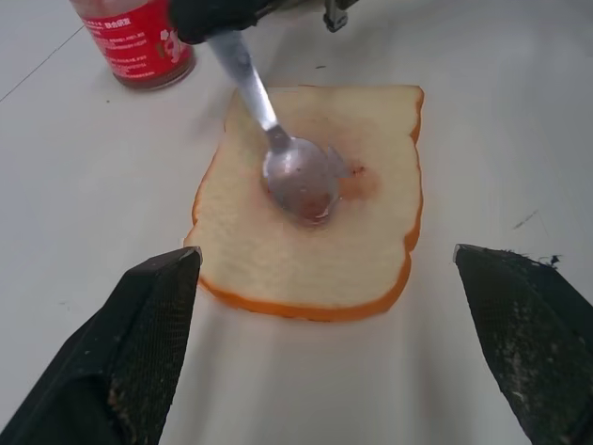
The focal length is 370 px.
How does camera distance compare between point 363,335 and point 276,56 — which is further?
point 276,56

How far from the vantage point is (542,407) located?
0.224 feet

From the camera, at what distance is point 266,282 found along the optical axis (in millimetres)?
143

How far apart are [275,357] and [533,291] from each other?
9.3cm

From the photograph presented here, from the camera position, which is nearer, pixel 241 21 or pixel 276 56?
pixel 241 21

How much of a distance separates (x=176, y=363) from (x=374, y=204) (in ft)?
0.336

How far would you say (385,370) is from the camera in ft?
0.423

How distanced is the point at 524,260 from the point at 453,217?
83 mm

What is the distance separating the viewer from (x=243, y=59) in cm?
15.1

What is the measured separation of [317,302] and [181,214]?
0.085m

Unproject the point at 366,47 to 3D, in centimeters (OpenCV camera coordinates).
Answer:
(4.6, -11.4, 24.0)

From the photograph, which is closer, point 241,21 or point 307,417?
point 307,417

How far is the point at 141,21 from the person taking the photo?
210mm

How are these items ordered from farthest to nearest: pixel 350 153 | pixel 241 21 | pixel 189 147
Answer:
pixel 189 147 > pixel 350 153 > pixel 241 21

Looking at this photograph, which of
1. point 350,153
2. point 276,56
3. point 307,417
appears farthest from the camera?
point 276,56

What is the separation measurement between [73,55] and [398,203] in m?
0.285

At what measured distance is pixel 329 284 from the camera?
0.139 meters

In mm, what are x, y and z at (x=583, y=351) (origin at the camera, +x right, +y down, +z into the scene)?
(46, 21, 58)

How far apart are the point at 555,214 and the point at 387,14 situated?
0.603ft

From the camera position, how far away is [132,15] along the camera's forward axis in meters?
0.206

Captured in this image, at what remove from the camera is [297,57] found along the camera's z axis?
24.5 cm

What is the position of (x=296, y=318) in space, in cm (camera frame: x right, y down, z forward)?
(0.0, 3.7, 14.4)

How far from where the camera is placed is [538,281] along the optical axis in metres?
0.071
